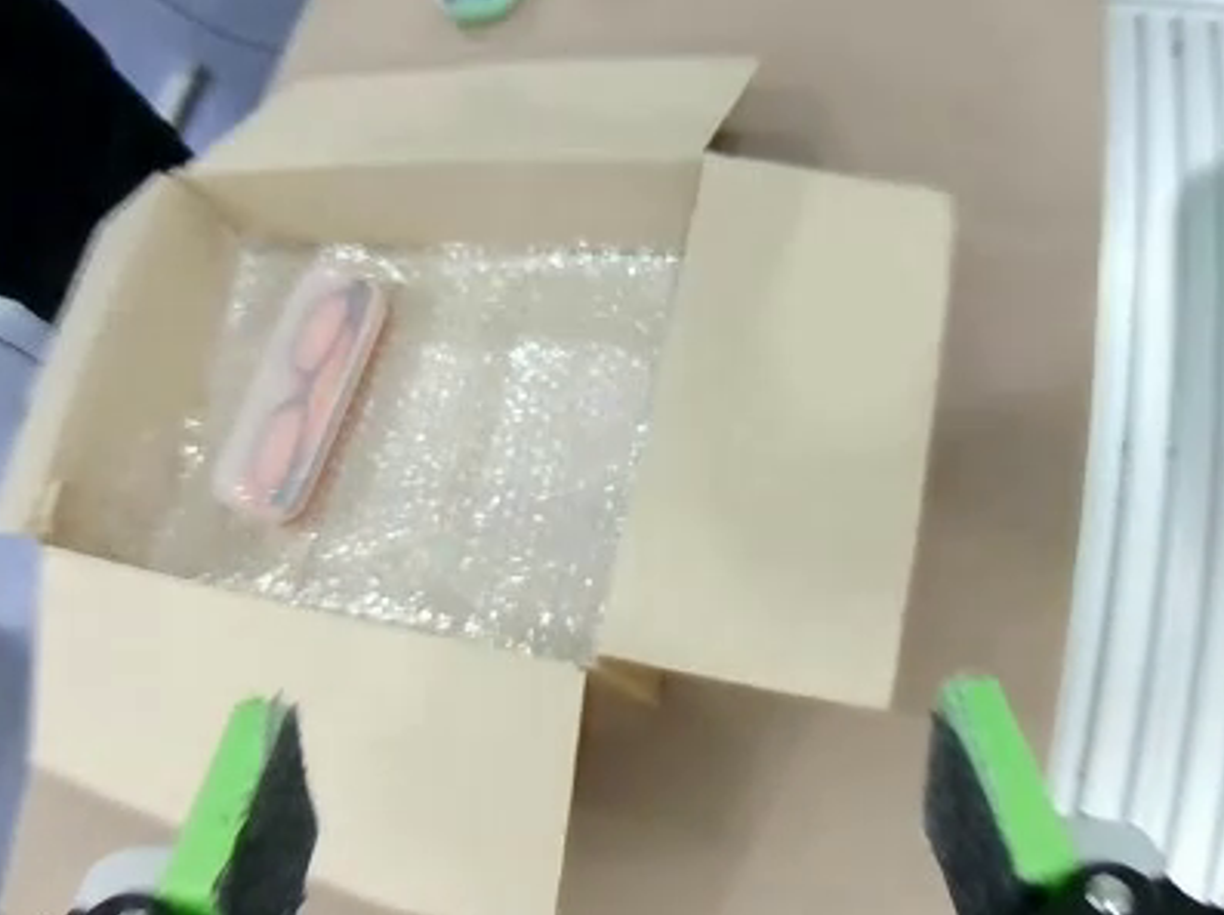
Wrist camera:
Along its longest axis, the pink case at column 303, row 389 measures sixteen centimetres.
